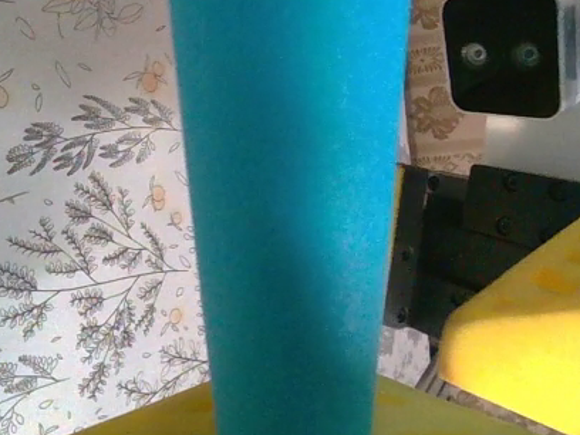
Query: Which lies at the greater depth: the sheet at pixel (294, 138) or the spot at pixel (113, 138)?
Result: the spot at pixel (113, 138)
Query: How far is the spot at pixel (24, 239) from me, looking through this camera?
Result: about 9.1 inches
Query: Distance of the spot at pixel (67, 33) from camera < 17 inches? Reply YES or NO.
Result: YES
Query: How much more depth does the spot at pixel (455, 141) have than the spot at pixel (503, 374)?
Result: about 23.1 inches
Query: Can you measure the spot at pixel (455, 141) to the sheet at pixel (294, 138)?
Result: about 27.7 inches
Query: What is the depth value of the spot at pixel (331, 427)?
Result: about 2.0 inches
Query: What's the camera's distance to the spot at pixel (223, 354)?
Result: about 2.0 inches
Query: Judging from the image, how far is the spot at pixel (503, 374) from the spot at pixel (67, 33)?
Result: about 9.1 inches
